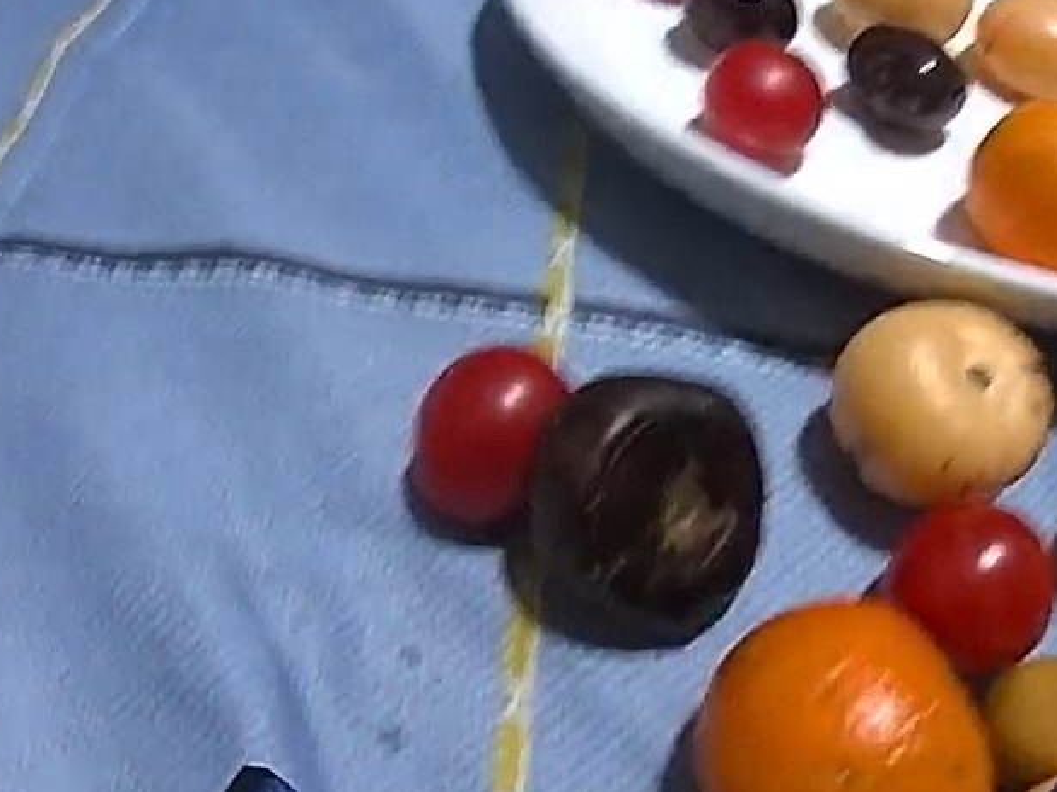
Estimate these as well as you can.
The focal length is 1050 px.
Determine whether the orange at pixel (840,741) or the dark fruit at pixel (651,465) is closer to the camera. orange
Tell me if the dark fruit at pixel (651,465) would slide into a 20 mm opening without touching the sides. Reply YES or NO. NO
